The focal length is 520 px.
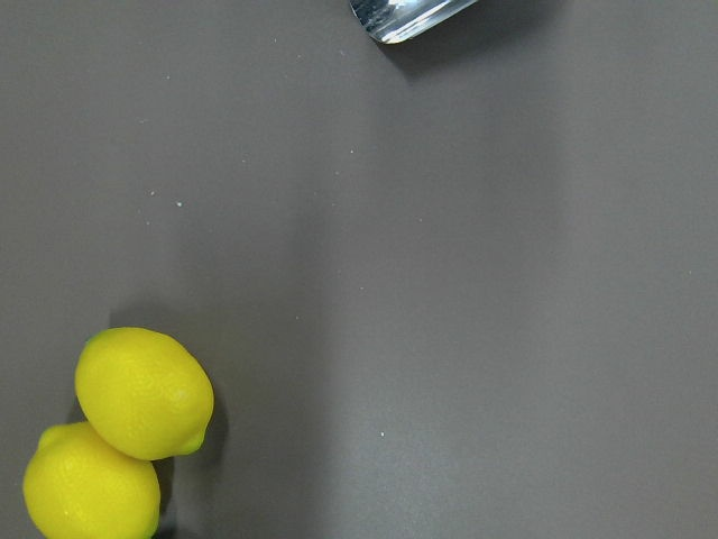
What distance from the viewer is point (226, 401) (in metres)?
0.34

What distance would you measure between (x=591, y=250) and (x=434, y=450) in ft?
0.52

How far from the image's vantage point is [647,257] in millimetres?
317

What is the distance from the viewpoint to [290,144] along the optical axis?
33.5 centimetres

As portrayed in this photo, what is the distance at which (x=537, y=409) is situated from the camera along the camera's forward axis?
32.6 centimetres

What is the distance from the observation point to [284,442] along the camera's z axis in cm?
34.2

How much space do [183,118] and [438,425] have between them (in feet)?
0.85

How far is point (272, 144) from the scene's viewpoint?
33.7cm

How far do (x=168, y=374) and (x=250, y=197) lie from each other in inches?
4.78

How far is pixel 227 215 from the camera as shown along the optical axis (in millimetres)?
341

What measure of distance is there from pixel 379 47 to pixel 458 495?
11.40 inches

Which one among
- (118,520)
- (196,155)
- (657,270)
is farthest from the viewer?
(196,155)

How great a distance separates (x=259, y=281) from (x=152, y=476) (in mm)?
137

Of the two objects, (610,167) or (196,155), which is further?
(196,155)

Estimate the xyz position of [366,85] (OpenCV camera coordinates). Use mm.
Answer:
(4, -116, 330)

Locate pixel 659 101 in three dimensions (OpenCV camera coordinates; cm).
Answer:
(18.1, -10.1, 31.3)

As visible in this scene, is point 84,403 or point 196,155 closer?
point 84,403

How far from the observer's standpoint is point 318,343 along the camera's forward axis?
1.107 ft

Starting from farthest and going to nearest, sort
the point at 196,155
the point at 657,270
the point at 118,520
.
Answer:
the point at 196,155 → the point at 657,270 → the point at 118,520

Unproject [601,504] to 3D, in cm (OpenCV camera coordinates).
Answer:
(15.1, 14.8, 32.4)

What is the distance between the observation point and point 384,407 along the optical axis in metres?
0.34

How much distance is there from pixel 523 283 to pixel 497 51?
0.14m

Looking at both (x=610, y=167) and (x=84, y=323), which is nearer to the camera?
(x=610, y=167)
